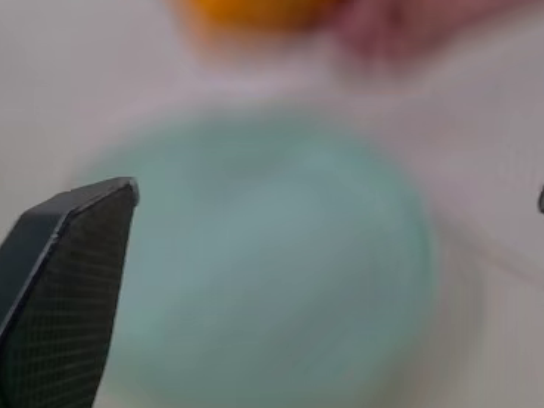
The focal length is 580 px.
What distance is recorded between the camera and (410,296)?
0.29 m

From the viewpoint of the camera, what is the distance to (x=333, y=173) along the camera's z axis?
1.181 feet

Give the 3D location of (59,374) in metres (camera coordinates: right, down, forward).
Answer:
(-0.026, 0.021, 0.072)

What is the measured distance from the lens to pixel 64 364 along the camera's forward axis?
0.239ft

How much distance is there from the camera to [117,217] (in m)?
0.09

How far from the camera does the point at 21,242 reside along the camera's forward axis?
6.9cm

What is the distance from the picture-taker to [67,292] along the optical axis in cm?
7.2

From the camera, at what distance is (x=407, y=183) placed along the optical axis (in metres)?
0.35

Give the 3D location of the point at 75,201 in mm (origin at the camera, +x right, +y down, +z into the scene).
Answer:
(-28, 0, 81)

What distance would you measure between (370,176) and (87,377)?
292mm

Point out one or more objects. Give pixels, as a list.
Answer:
- plate [267, 257]

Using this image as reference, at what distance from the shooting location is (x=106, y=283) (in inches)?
3.54

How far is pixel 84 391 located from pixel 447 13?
131mm
